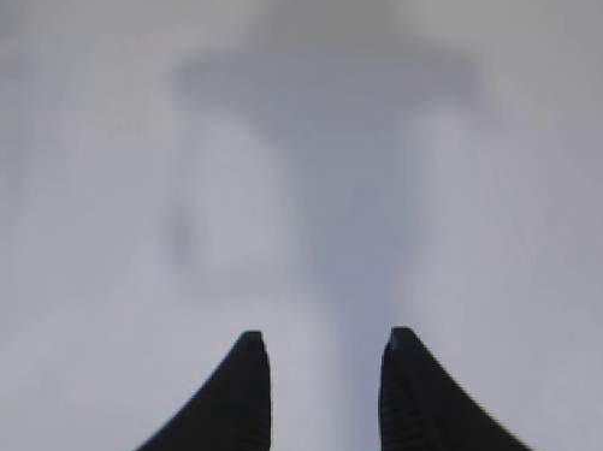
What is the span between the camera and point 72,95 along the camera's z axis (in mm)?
340

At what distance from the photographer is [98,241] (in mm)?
344

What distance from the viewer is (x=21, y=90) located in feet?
1.12

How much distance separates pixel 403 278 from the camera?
345 mm

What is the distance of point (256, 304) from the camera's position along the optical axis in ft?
1.13

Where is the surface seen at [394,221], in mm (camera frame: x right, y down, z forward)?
(54, -2, 344)

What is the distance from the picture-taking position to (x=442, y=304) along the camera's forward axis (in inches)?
13.60

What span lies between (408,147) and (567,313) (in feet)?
0.45

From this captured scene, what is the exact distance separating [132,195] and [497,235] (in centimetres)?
21.3

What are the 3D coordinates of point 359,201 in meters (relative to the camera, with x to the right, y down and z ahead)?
(0.034, -0.014, 0.343)

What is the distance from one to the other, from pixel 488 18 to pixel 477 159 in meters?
0.08

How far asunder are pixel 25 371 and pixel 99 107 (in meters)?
0.15

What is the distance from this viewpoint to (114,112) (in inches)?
13.42

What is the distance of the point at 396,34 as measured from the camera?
34.0cm

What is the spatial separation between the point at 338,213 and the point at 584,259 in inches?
5.84

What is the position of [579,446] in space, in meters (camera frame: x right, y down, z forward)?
(0.166, 0.132, 0.348)

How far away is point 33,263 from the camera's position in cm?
34.4

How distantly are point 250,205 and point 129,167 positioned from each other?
7.2 cm
